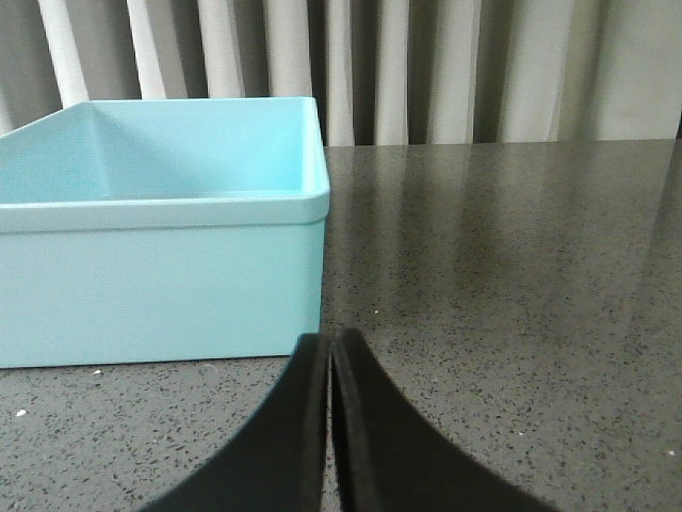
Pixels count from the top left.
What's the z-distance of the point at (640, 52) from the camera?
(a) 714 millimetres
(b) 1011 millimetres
(a) 714 millimetres
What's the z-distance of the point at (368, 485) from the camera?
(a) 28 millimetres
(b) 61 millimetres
(b) 61 millimetres
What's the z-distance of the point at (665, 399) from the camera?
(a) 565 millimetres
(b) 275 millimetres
(b) 275 millimetres
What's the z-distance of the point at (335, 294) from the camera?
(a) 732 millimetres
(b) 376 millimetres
(b) 376 millimetres
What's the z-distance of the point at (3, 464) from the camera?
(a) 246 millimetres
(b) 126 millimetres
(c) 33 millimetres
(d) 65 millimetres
(a) 246 millimetres
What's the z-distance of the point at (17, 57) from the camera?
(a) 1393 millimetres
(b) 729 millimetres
(b) 729 millimetres
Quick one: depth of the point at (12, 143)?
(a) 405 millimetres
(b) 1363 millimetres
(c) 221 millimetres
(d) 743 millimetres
(a) 405 millimetres
